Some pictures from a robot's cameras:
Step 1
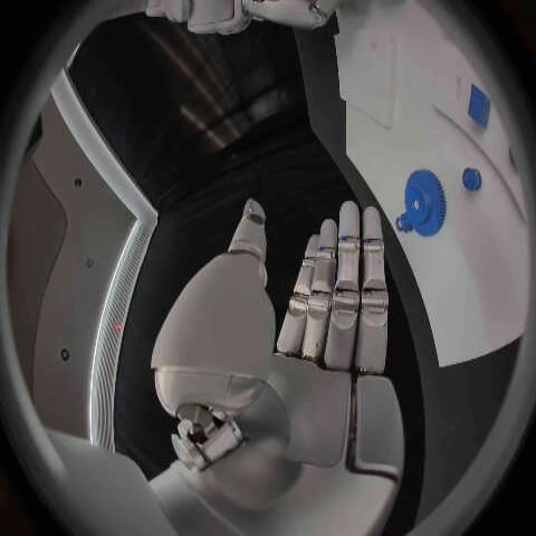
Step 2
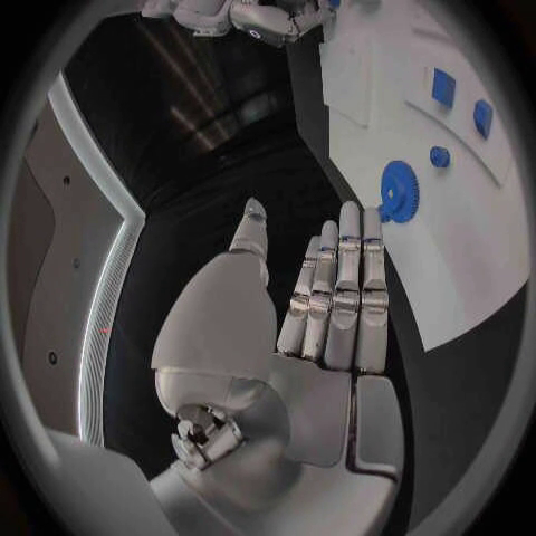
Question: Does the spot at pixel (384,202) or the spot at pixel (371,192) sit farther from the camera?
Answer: The spot at pixel (371,192) is farther.

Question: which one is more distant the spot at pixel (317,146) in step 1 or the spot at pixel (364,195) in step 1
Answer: The spot at pixel (317,146) in step 1 is the farther one.

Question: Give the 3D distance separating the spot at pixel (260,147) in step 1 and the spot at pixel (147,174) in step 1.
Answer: Straight line: 50.5 inches.

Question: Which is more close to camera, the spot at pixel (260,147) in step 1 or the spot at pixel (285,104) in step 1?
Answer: The spot at pixel (285,104) in step 1, it seems.

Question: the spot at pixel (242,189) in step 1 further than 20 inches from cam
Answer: Yes.

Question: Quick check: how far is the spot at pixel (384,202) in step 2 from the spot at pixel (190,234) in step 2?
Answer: roughly 47.7 inches

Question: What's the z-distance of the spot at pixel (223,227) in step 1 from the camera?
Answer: Close to 40.7 inches.

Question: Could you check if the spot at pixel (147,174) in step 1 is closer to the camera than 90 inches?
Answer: Yes.

